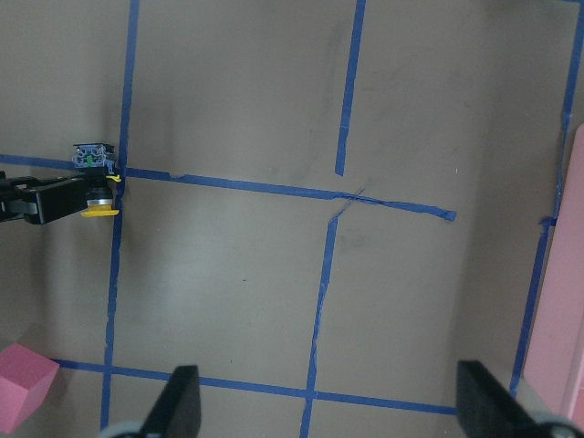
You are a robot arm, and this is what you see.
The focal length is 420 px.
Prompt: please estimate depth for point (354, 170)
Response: Estimated at 18.5 inches.

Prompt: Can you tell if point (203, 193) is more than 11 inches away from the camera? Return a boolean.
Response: True

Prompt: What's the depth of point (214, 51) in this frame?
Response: Roughly 18.0 inches.

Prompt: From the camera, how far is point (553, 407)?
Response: 16.6 inches or so.

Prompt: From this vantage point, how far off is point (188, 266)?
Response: 19.2 inches, roughly.

